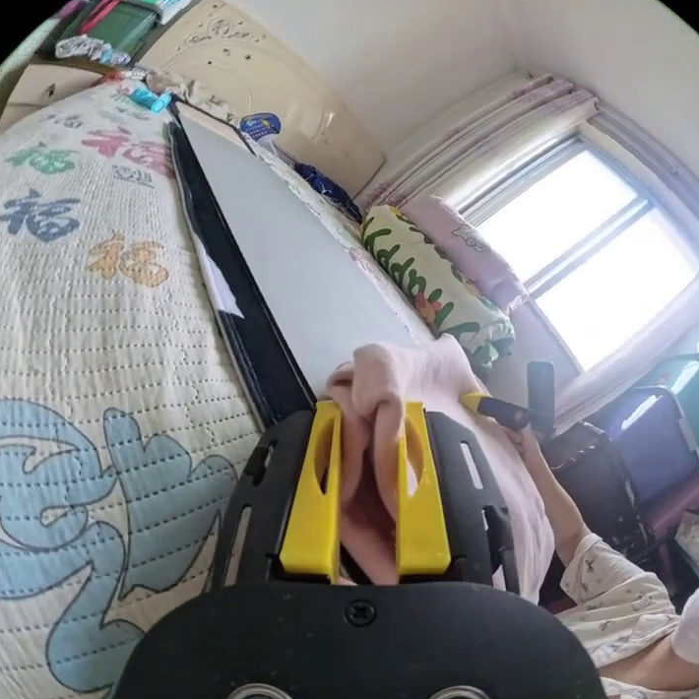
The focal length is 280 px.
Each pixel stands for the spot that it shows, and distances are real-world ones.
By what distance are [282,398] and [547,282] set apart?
293.1cm

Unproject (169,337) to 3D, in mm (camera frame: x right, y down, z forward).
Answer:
(-170, -17, 234)

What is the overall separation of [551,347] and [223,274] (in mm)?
2513

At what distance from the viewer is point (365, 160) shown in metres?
2.944

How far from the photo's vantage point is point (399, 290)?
5.655 ft

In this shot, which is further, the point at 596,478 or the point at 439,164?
the point at 439,164

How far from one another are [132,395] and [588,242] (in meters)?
3.350

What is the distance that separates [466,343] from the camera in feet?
5.063

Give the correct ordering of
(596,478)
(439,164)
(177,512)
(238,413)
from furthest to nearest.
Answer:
(439,164), (596,478), (238,413), (177,512)

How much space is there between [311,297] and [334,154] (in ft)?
9.834

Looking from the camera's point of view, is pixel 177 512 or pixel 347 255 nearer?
pixel 177 512

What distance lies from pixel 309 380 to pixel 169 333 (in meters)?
0.170

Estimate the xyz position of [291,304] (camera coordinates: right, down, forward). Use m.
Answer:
(-0.090, -0.072, 0.433)

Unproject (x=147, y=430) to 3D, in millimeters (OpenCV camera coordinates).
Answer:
(-149, 52, 166)

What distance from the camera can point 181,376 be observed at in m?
0.218

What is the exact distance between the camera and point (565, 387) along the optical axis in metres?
1.783

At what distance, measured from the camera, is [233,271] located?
382 millimetres

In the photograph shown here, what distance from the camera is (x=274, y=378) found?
0.987 feet

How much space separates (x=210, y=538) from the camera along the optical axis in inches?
5.75

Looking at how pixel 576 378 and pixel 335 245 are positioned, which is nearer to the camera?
pixel 335 245

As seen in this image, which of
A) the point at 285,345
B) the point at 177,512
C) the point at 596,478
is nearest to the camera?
the point at 177,512

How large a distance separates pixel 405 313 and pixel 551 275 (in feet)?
6.858

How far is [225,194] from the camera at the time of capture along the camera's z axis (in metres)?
0.569
